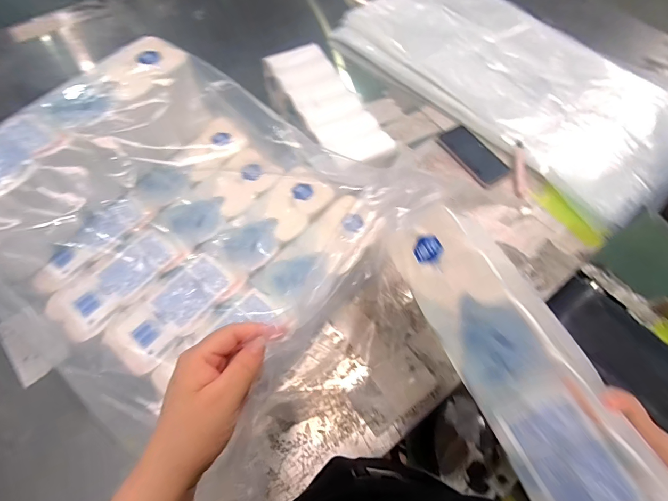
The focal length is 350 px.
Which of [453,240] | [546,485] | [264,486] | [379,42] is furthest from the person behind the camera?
[379,42]

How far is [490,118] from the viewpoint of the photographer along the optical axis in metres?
0.788

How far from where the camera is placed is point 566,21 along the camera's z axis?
113.7cm

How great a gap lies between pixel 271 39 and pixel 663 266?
1766mm

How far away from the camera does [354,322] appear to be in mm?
604

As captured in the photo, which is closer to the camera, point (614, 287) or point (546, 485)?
point (546, 485)

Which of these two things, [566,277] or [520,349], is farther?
[566,277]

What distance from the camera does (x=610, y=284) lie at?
64.6 cm

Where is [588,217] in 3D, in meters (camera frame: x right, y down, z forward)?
(0.497, -0.065, 0.705)

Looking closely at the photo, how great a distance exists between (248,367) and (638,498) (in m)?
0.309

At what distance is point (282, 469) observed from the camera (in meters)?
0.493

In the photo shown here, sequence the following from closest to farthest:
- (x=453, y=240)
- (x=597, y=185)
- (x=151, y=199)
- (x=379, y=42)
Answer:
(x=453, y=240) → (x=151, y=199) → (x=597, y=185) → (x=379, y=42)

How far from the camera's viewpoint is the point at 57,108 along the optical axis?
17.62 inches

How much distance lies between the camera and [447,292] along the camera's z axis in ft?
1.249

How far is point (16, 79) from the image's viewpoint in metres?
0.848

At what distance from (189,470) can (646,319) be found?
736 mm

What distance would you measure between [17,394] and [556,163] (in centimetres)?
104.5

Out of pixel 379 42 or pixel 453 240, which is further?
pixel 379 42

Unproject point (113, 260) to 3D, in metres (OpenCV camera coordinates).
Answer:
(-0.314, 0.014, 0.497)

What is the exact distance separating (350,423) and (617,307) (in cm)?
49.5

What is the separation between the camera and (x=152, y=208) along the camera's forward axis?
0.537 meters

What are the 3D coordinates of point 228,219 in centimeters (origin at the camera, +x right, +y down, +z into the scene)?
(-16.0, -4.6, 53.2)

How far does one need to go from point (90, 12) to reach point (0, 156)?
795 millimetres
